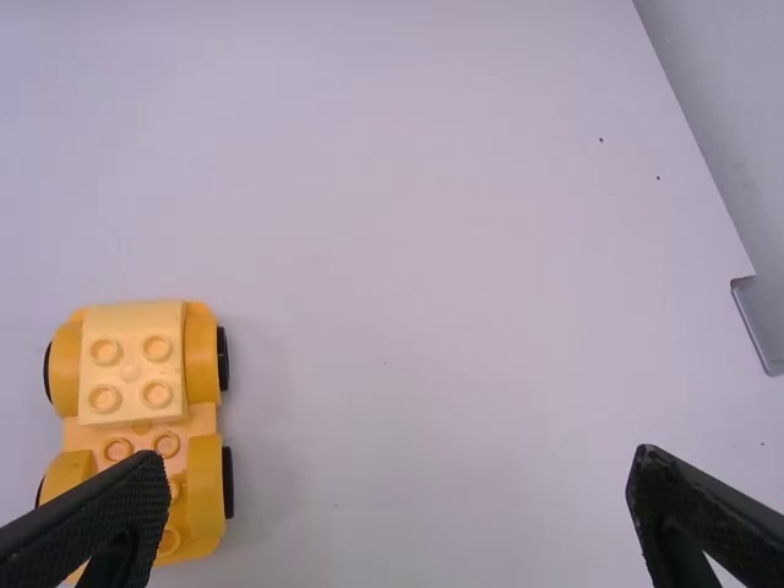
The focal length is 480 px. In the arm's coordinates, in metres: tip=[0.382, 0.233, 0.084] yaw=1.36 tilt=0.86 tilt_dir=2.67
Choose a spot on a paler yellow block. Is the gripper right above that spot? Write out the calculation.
Paler yellow block: pixel (135, 370)
Spot straight below the gripper: (314, 481)
Error right in the picture ≈ -0.069 m
Error up in the picture ≈ 0.034 m
Picture right, in the arm's axes = (cos(yaw), sin(yaw)) = (cos(1.36), sin(1.36)) = (0.209, 0.978)
Picture up, in the arm's axes = (-sin(yaw), cos(yaw)) = (-0.978, 0.209)
Move = error right × picture right + error up × picture up = -0.069 × (0.209, 0.978) + 0.034 × (-0.978, 0.209) = (-0.048, -0.060) m
New position = tip + move = (0.382, 0.233) + (-0.048, -0.060) = (0.334, 0.173) m
Distance to move = √((-0.048)² + (-0.060)²) = 0.077 m
Lined up (within 0.02 m)? 0.077 ≥ 0.02, so no
